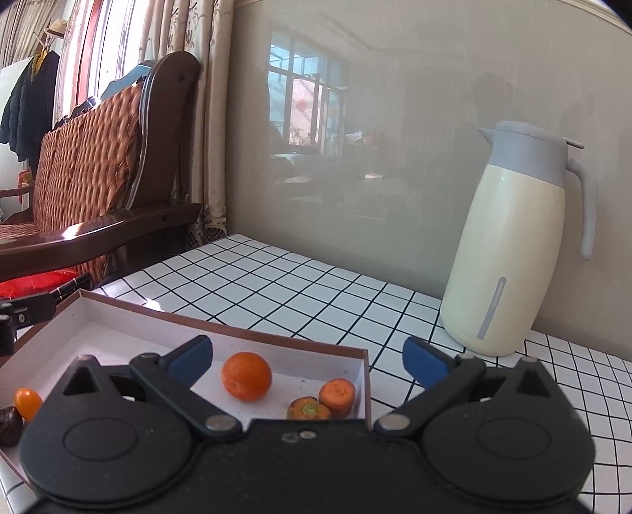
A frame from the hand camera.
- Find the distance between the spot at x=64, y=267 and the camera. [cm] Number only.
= 35.2
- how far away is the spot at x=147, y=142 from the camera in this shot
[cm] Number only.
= 47.6
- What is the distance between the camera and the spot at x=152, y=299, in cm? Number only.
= 36.4
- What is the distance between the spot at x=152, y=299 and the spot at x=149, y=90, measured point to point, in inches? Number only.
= 16.1
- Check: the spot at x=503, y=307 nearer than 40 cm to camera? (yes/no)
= Yes
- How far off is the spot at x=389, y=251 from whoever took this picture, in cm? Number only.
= 48.2
